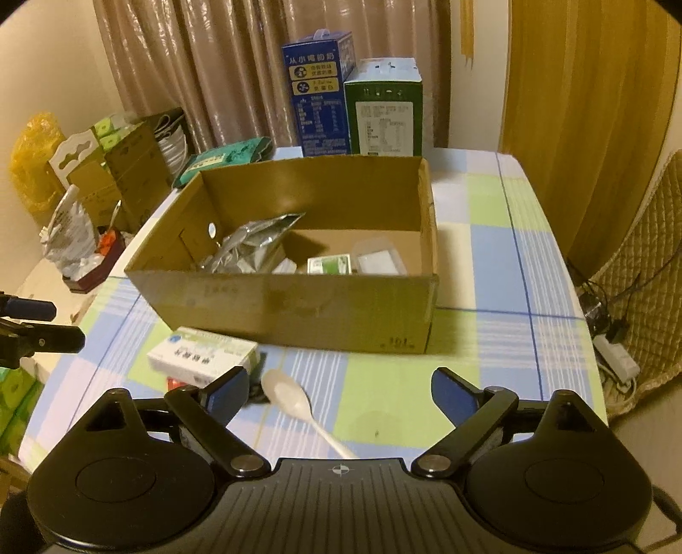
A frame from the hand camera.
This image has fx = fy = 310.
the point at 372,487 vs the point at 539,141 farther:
The point at 539,141.
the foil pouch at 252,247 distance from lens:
386 mm.
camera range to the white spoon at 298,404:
316 mm.
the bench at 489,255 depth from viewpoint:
429 mm.
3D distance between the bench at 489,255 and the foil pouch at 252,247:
331 mm.
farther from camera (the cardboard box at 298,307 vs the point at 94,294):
The point at 94,294.
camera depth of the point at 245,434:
305 mm.
